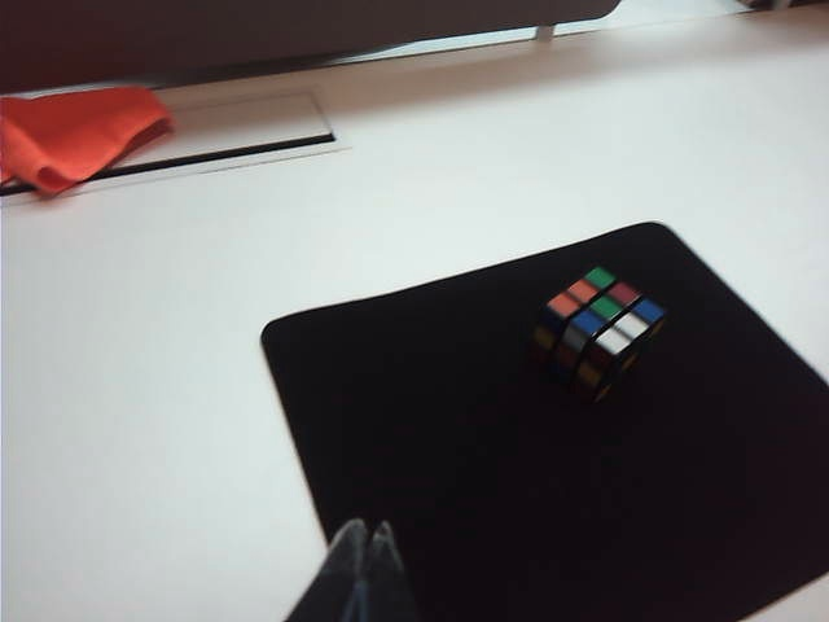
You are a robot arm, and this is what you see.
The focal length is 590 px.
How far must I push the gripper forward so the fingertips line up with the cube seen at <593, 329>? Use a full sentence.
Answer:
Along the gripper's pointing direction, the cube seen at <593, 329> lies ahead of the fingertips by 9.9 inches.
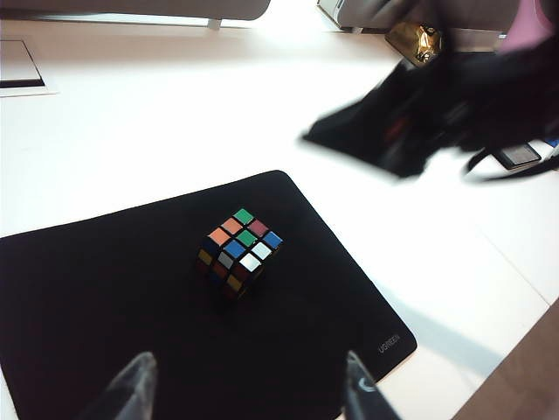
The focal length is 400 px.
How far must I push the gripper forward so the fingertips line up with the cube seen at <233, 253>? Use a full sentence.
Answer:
Along the gripper's pointing direction, the cube seen at <233, 253> lies ahead of the fingertips by 9.4 inches.
